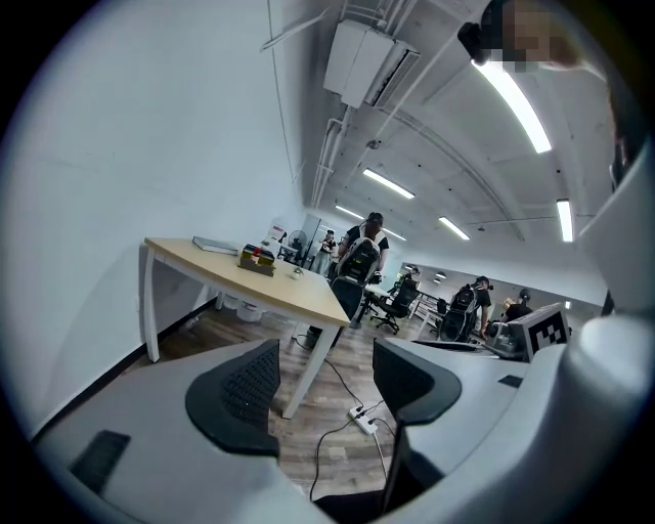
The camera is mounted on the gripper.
**pixel (448, 190) further than 1 meter from cam
Reply YES or NO.**
YES

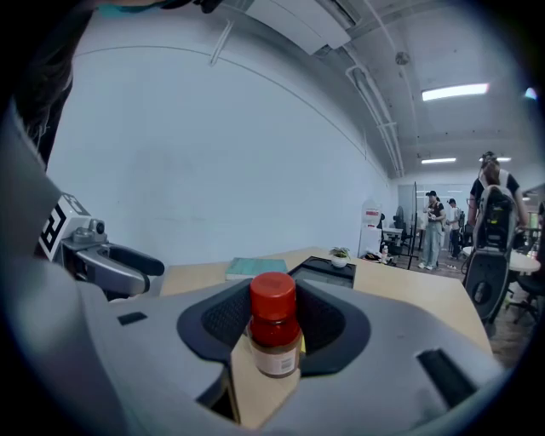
**pixel (368, 286) further than 0.7 meters from cam
Reply YES or NO.**
NO

